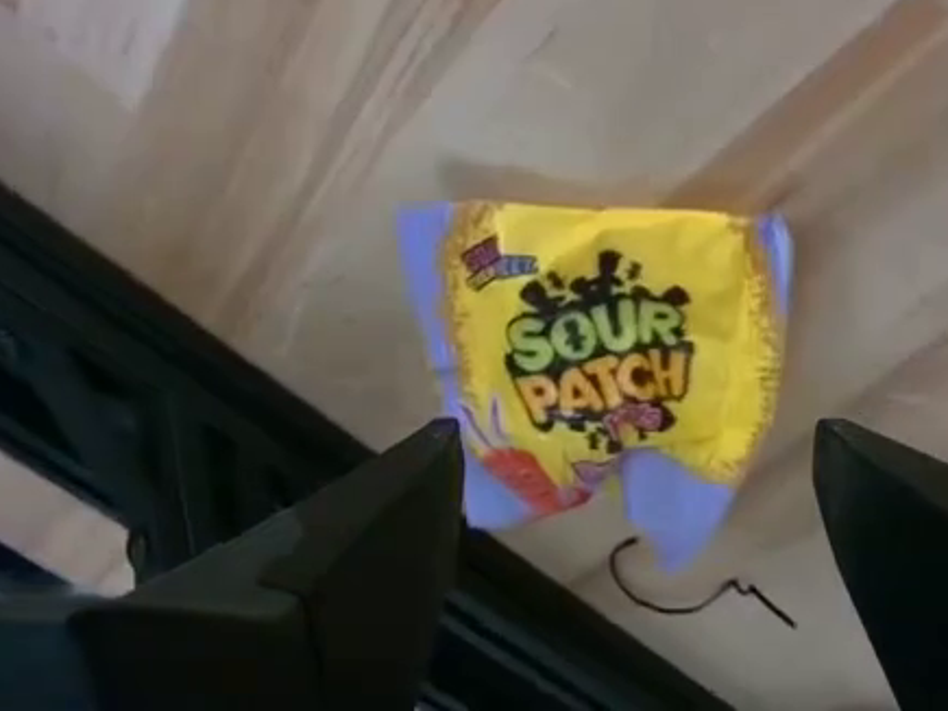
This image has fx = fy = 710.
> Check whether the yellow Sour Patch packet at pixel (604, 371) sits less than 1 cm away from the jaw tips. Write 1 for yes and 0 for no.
0
